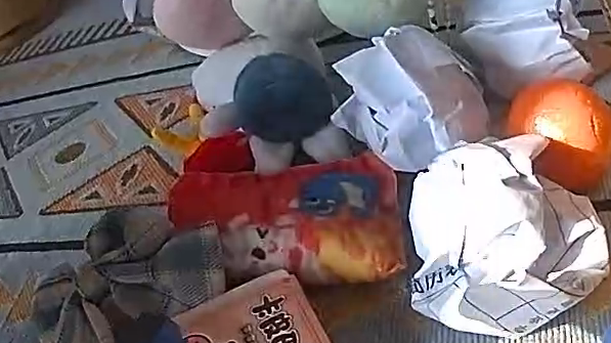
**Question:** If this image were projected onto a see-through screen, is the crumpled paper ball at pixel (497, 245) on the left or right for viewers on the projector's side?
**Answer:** right

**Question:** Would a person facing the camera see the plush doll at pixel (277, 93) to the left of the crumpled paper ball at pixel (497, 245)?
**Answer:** no

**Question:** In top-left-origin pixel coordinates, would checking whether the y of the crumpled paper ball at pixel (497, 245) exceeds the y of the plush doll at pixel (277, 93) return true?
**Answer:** yes

